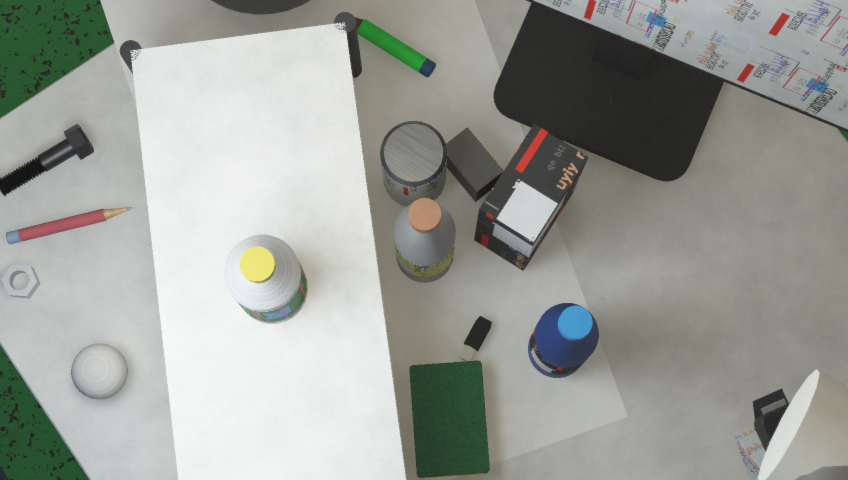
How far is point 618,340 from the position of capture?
1806 mm

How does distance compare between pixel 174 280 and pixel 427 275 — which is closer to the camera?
pixel 174 280

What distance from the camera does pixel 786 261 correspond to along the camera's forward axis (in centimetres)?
182.0

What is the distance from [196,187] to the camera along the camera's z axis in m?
1.66

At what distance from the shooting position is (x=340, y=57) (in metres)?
1.68

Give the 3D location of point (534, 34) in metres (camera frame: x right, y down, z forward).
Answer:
(0.117, -0.217, 1.850)

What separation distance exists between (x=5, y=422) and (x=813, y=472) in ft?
4.89

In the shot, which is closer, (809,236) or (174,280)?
(174,280)

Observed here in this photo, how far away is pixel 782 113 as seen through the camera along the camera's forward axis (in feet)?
6.06

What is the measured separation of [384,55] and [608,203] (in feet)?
0.93

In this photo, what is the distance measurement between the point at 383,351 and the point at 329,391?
2.46 inches

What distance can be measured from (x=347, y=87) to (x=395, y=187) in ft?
0.41

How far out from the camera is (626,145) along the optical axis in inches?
72.03

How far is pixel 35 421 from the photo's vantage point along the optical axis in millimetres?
2507

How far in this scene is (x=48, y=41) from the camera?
2601 millimetres

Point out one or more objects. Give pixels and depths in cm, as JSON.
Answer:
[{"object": "sponge", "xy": [449, 419], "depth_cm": 175.9}, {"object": "ball", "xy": [99, 371], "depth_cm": 174.5}]

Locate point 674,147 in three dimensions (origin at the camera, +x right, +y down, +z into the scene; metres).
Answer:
(0.262, -0.097, 1.829)
